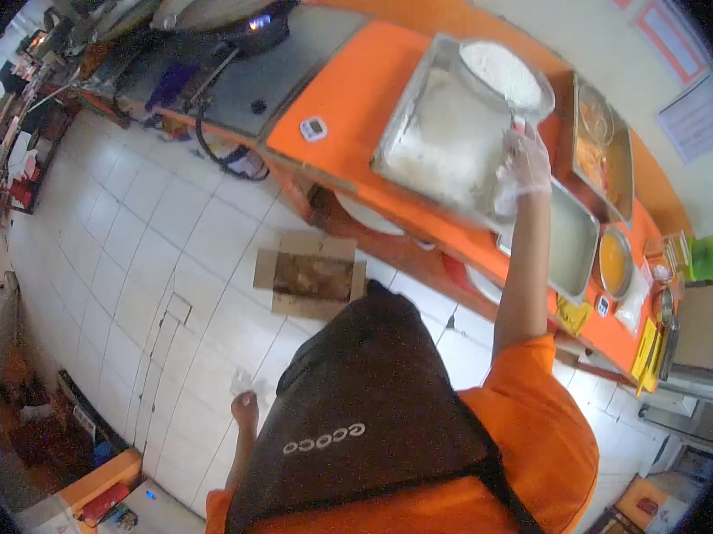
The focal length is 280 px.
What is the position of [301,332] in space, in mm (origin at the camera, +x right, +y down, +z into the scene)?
(-303, 369, 1478)

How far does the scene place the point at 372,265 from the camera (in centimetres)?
153.8

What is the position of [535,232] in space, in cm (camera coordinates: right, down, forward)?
(25.4, -4.9, 32.5)

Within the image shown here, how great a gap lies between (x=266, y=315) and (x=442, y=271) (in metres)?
1.001

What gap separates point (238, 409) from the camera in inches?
22.92

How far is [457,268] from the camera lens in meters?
1.419

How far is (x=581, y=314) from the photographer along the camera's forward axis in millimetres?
651

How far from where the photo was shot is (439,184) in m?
0.652

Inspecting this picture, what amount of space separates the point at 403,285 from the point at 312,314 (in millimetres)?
560

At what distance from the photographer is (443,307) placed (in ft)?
5.002

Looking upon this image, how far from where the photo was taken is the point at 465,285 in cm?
144.1

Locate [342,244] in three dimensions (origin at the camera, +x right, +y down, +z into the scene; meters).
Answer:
(-0.066, -0.106, 1.305)

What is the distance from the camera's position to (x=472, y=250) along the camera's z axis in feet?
2.048

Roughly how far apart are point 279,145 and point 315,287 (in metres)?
0.708

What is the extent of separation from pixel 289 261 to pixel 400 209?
2.392 ft

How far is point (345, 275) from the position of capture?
1244 millimetres

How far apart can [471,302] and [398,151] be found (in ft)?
3.731
